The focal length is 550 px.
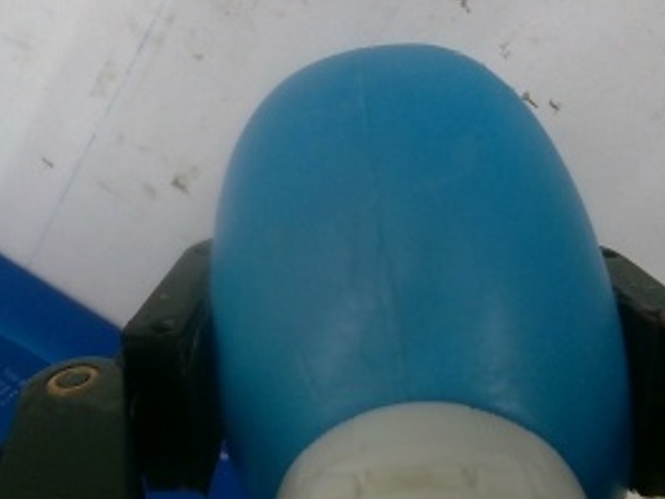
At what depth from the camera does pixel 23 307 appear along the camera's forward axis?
0.745 ft

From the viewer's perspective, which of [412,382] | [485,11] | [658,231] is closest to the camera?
[412,382]

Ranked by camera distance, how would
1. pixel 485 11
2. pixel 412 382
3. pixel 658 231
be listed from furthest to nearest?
pixel 658 231 → pixel 485 11 → pixel 412 382

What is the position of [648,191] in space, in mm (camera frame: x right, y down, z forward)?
(128, -23, 216)

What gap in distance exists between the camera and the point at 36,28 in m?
0.21

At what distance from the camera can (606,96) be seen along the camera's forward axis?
206mm

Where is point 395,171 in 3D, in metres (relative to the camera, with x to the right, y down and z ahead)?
(0.009, -0.011, 0.080)

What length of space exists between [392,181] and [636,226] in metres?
0.18

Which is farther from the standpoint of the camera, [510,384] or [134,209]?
[134,209]

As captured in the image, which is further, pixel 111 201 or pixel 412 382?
pixel 111 201

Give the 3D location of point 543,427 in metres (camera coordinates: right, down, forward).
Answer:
(0.026, 0.022, 0.067)

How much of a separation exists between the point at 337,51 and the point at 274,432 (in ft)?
0.55

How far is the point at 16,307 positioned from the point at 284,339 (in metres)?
0.20

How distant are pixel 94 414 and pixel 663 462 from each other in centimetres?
7.8

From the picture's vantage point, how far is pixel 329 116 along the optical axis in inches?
3.46

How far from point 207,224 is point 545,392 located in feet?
0.61

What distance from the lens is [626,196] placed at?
217mm

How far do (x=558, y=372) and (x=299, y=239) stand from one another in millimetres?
39

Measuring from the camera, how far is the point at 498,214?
0.251 feet

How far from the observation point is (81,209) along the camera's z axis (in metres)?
0.23

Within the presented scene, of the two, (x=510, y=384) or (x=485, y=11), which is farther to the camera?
(x=485, y=11)

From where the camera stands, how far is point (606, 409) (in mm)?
73

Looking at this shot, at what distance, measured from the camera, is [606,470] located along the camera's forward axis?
71mm
